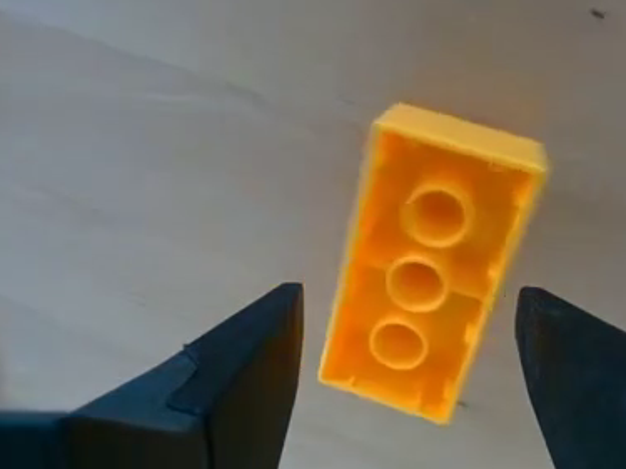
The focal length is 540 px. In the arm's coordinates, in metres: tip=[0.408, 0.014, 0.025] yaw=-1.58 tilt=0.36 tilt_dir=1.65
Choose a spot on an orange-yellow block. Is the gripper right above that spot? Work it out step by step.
Orange-yellow block: pixel (429, 284)
Where the gripper would land: (413, 309)
Gap right in the picture ≈ 0.004 m
Gap up in the picture ≈ 0.009 m
Picture right, in the arm's axes = (cos(yaw), sin(yaw)) = (cos(-1.58), sin(-1.58)) = (-0.009, -1.000)
Picture up, in the arm's axes = (-sin(yaw), cos(yaw)) = (1.000, -0.009)
Move = gap right × picture right + gap up × picture up = 0.004 × (-0.009, -1.000) + 0.009 × (1.000, -0.009) = (0.009, -0.004) m
Target = tip + move = (0.408, 0.014) + (0.009, -0.004) = (0.417, 0.010) m
Distance to move = √(0.009² + (-0.004)²) = 0.010 m
Lined up (within 0.02 m)? 0.010 < 0.02, so yes
